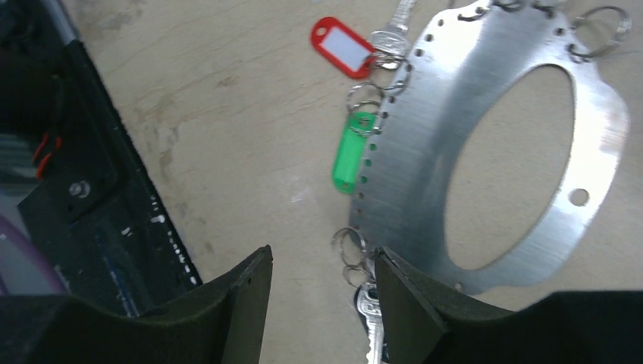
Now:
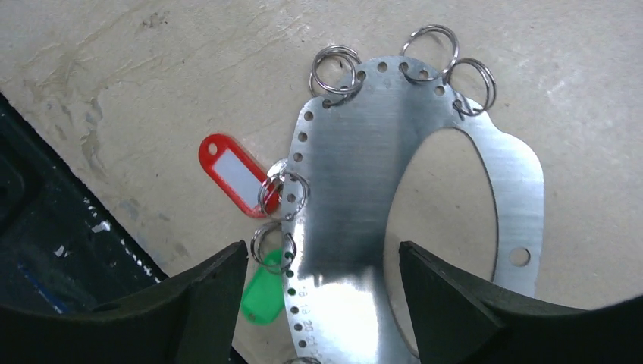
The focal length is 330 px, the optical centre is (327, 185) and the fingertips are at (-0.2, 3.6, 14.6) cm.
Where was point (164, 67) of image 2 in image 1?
[227, 113]
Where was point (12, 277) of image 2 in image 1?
[90, 244]
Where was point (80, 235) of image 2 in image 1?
[142, 222]
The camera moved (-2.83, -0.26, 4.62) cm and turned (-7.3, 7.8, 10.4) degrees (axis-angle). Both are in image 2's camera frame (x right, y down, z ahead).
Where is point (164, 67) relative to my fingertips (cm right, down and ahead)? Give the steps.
In image 1: (227, 113)
Lens distortion: small
With the camera's turn undone = (227, 113) rotated by (7.3, -7.8, -10.4) degrees = (154, 88)
Disparity in y = 88 − 67 = 21 px
Pixels from centre = 88 − 185 = -97 px
Depth = (focal length × move down − pixels from centre × move ahead) / disparity = (330 × (-0.26) − (-97) × 4.62) / 21 = (-85.8 − (-448.14)) / 21 = 362.34 / 21 = 17.3 cm
Right of the camera = (x − centre x) × depth / focal length = (164 − 327) × 17.3 / 330 = -8.5 cm
Down from the camera = (y − centre y) × depth / focal length = (67 − 185) × 17.3 / 330 = -6.2 cm
From the fingertips = (right, down, depth) − fingertips = (-8.5, -6.2, 17.3) − (-0.2, 3.6, 14.6) = (-8.3, -9.8, 2.7) cm
If I closed now, would that point be between the fingertips? no
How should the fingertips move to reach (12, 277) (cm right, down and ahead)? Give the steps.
In image 1: (90, 244)
Lens distortion: small, but the shift is too small to rely on once the turn is undone
Depth by eye ≈ 19.3 cm
Right of the camera ≈ -18.7 cm
Down from the camera ≈ 5.4 cm
From the fingertips = (right, down, depth) − fingertips = (-18.7, 5.4, 19.3) − (-0.2, 3.6, 14.6) = (-18.5, 1.8, 4.7) cm
If I closed now, would that point be between the fingertips? no
